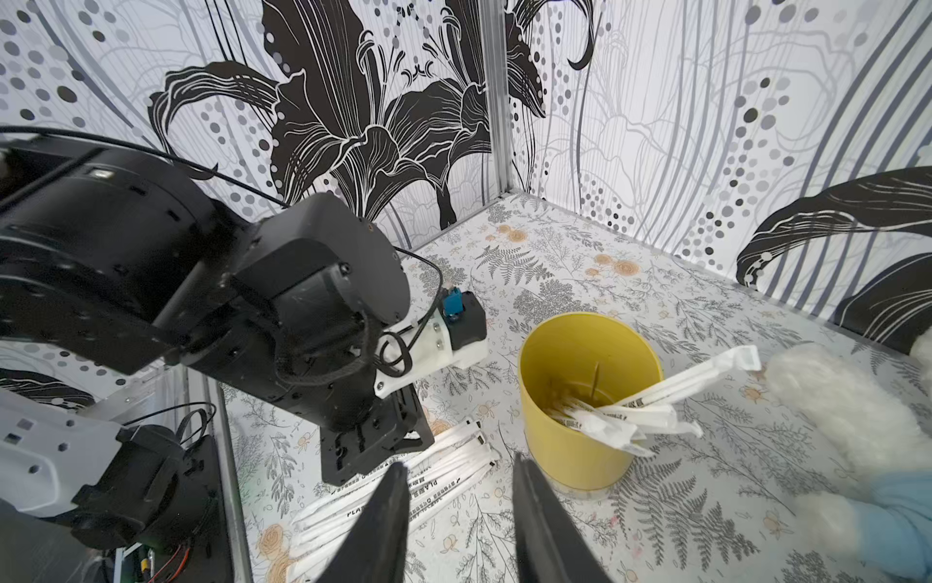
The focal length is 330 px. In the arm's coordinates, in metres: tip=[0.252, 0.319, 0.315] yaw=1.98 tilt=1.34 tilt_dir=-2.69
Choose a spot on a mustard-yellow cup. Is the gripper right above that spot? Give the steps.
Mustard-yellow cup: pixel (580, 349)
Going straight down, the gripper lands: below the image
Gap right in the image: about 0.095 m
Gap up in the image: about 0.187 m
Image right, in the arm's axes = (cos(yaw), sin(yaw)) = (cos(1.98), sin(1.98)) = (-0.398, 0.917)
Image up, in the arm's axes = (-sin(yaw), cos(yaw)) = (-0.917, -0.398)
Move = gap right * image right + gap up * image up = 0.095 * (-0.398, 0.917) + 0.187 * (-0.917, -0.398) = (-0.209, 0.013) m
Target = tip + move = (0.252, 0.319) + (-0.209, 0.013) = (0.043, 0.332) m
Distance to move = sqrt((-0.209)^2 + 0.013^2) = 0.209 m
Lined up (within 0.02 m)? 0.209 >= 0.02, so no
